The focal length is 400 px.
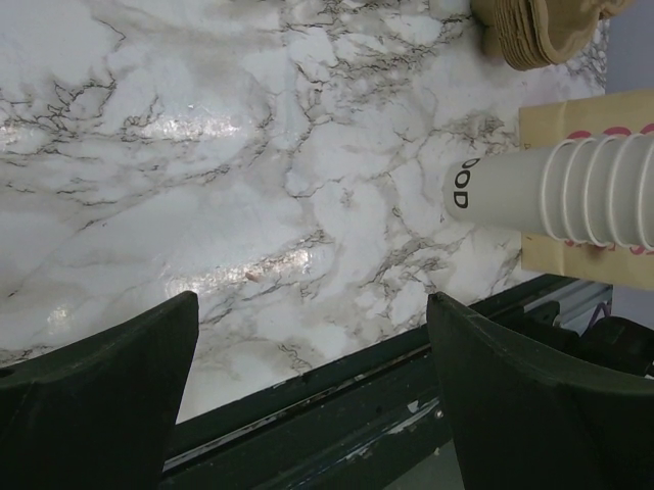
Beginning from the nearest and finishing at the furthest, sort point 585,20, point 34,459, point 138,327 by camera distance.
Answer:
point 34,459 → point 138,327 → point 585,20

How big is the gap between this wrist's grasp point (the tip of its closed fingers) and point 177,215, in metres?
0.151

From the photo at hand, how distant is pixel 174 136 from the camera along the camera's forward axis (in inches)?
9.97

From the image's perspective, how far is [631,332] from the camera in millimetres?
449

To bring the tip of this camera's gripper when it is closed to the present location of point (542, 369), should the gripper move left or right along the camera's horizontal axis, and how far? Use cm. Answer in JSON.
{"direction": "right", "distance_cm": 4.7}

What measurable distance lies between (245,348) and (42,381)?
238 millimetres

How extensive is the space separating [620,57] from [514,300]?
45.2 cm

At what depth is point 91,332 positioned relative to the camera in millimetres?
238

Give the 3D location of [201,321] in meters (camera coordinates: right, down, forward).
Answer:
(-0.089, 0.050, 0.279)

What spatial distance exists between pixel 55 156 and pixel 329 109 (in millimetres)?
193

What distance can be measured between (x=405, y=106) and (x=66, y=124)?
0.272m

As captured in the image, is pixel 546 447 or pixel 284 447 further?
pixel 284 447

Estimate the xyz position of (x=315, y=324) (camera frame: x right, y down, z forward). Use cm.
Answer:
(-1.2, 6.3, 33.8)

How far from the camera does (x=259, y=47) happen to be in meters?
0.280

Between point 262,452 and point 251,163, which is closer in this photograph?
point 251,163

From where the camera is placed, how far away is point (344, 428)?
14.74 inches

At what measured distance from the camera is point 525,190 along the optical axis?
0.339 m

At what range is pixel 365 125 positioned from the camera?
0.345m

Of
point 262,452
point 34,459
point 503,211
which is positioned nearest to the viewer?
point 34,459

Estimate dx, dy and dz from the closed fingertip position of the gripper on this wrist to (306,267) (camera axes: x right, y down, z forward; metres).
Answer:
(-0.013, -0.004, 0.177)

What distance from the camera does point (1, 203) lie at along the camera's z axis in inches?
8.11

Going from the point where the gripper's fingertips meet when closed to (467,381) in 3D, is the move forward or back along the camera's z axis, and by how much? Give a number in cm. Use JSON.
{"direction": "back", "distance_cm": 4.3}

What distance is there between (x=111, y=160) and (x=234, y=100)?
0.090m

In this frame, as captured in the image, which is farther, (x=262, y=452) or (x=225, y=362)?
(x=262, y=452)

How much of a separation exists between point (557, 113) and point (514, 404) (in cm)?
47.6

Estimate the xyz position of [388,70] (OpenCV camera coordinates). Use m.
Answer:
(0.053, -0.159, 0.354)

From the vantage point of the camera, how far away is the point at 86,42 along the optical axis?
21.9 centimetres
